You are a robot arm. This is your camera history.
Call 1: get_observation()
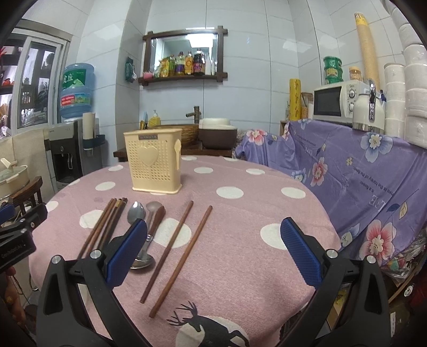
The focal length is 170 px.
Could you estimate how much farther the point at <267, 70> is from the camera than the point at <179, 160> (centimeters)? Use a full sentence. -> Along the viewing axis, the point at <267, 70> lies beyond the point at <179, 160> by 81.3 cm.
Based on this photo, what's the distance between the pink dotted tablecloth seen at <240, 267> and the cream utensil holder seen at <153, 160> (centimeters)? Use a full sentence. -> The pink dotted tablecloth seen at <240, 267> and the cream utensil holder seen at <153, 160> are 30.3 cm apart.
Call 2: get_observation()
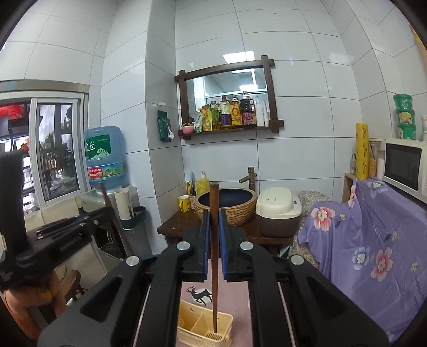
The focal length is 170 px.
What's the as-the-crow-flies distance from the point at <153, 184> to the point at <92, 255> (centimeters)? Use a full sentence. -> The distance from the point at <153, 184> to the point at <92, 255> is 77.6 cm.
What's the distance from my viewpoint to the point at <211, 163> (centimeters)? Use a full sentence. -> The distance between the lens and the point at <211, 163> is 126.4 cm.
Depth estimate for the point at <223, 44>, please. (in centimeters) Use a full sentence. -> Seen from the camera, the point at <223, 44> lies at a depth of 102.3 cm.
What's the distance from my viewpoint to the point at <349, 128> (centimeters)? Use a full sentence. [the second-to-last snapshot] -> Along the camera's viewing axis, the point at <349, 128> is 53.5 cm out.
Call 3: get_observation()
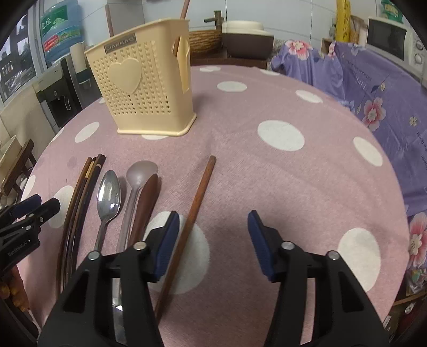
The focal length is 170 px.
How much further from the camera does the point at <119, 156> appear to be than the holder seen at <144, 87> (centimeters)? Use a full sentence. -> Behind the holder seen at <144, 87>, at a greater camera distance, sits the point at <119, 156>, by 3.3 cm.
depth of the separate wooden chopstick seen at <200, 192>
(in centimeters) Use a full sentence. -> Measured from the camera, the separate wooden chopstick seen at <200, 192> is 15.7 cm away.
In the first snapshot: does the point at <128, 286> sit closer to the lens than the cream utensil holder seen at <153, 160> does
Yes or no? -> Yes
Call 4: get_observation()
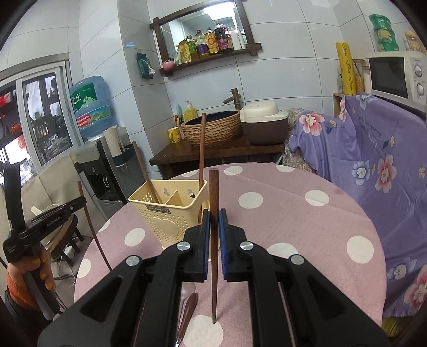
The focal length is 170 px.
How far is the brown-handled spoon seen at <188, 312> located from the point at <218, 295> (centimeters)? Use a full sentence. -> A string stretched from the brown-handled spoon seen at <188, 312> to the point at <218, 295> would measure 6.1 cm.
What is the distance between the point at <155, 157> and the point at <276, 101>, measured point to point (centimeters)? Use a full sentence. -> Measured in 3D, the distance from the point at <155, 157> to the point at <276, 101> is 92.6 cm.
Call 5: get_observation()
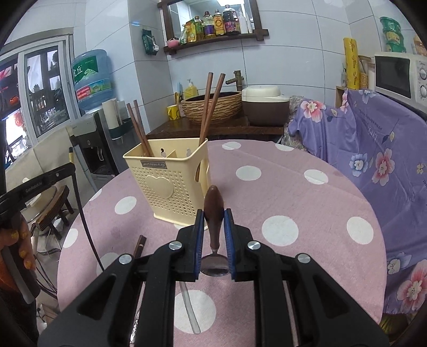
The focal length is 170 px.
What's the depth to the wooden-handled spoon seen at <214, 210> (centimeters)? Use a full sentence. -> The camera sees the wooden-handled spoon seen at <214, 210> at a depth of 12.3 cm.
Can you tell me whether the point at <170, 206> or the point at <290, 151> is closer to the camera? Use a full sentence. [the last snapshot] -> Weighing the point at <170, 206> against the point at <290, 151> for camera distance, the nearer is the point at <170, 206>.
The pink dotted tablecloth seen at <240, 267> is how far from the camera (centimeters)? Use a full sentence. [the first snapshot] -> The pink dotted tablecloth seen at <240, 267> is at a depth of 19.2 cm.
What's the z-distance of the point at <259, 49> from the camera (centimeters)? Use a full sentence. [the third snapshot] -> The distance from the camera to the point at <259, 49> is 53.8 cm.
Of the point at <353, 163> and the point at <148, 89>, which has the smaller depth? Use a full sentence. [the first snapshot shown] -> Of the point at <148, 89> and the point at <353, 163>, the one nearer the lens is the point at <353, 163>.
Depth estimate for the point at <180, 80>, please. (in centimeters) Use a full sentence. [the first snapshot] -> From where the picture was taken, the point at <180, 80> is about 125.6 cm away.
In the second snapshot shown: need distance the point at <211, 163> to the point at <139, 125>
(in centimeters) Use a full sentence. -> From the point at <211, 163> to the point at <139, 125> it is 60.7 cm.
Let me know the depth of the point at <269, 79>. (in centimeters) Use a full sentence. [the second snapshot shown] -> The z-distance from the camera to the point at <269, 79> is 96.9 cm.
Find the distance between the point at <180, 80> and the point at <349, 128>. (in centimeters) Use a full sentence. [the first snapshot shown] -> The 3D distance between the point at <180, 80> and the point at <349, 128> comes to 131.5 cm.
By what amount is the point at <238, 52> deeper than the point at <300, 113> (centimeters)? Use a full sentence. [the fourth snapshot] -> The depth offset of the point at <238, 52> relative to the point at <300, 113> is 13.5 cm.
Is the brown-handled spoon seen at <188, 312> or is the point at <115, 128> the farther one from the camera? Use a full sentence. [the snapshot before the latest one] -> When the brown-handled spoon seen at <188, 312> and the point at <115, 128> are compared by camera distance, the farther is the point at <115, 128>.
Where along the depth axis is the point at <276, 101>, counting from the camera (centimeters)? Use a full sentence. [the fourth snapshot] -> The z-distance from the camera to the point at <276, 101> is 104.8 cm.
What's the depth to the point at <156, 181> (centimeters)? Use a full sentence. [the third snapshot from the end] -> The point at <156, 181> is at a depth of 16.1 cm.
